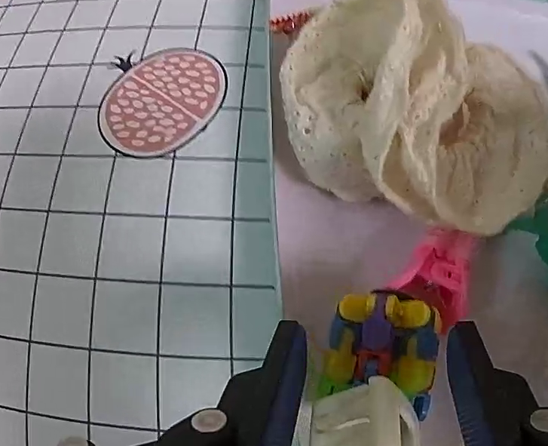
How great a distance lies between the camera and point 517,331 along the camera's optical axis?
0.176 meters

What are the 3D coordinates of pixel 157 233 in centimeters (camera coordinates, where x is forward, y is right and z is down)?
(19.5, -5.0, 0.5)

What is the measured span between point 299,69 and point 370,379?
125 mm

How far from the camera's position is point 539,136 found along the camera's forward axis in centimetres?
16.0

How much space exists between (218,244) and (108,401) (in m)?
0.080

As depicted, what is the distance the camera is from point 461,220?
0.148 meters

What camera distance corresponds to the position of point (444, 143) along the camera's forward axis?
0.156 metres

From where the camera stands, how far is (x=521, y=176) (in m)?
0.158

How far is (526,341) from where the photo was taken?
0.175 m

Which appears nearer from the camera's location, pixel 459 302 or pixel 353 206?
pixel 459 302

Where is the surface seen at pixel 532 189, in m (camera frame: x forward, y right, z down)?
(0.155, 0.097, -0.013)

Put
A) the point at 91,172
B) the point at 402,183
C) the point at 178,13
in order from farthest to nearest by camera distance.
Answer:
the point at 178,13 → the point at 91,172 → the point at 402,183

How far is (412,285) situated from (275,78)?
0.417ft

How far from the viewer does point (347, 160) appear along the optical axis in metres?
0.173

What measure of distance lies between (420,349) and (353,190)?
7.1 cm

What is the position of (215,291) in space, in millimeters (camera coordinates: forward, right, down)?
(185, -24, 27)

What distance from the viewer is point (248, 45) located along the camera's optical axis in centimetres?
24.2

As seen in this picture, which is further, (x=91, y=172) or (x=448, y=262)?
(x=91, y=172)

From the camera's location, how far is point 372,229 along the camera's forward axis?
19.6cm

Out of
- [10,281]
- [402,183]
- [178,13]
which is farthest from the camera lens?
[178,13]

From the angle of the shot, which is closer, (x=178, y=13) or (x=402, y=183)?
(x=402, y=183)

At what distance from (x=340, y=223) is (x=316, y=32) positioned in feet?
0.274

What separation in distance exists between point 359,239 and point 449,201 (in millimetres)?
54
